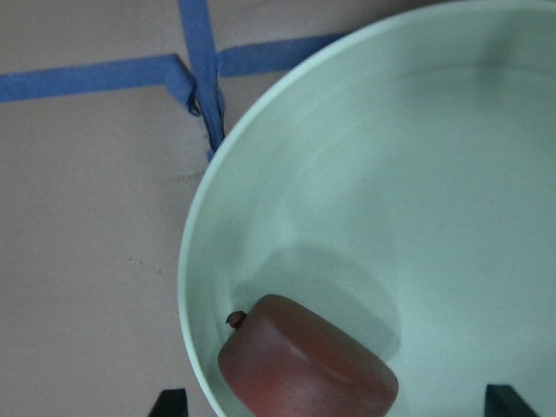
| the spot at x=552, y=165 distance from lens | 0.166 metres. |
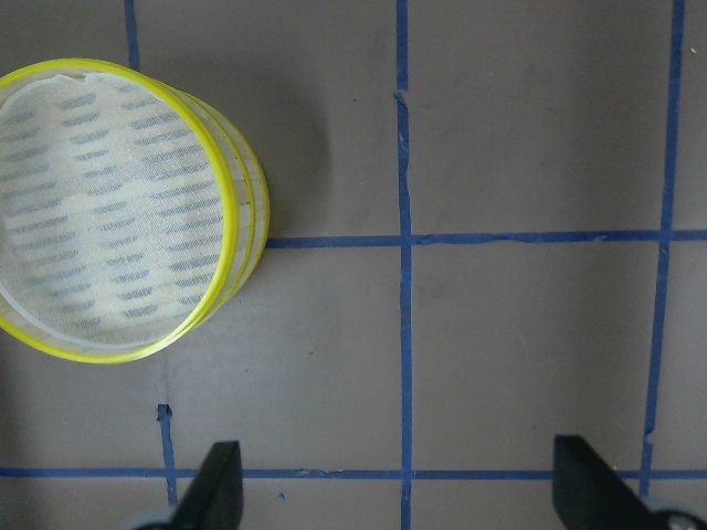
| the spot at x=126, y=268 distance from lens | 0.402 metres. |
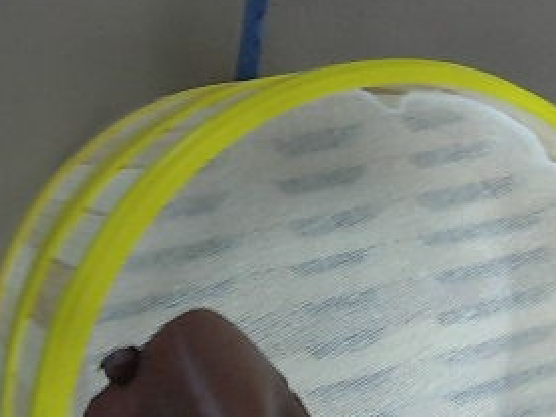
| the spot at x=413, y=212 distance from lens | 0.322 metres. |
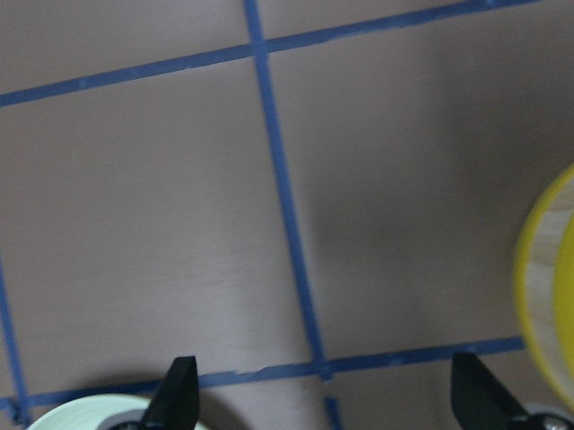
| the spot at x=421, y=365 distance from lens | 0.292 metres. |
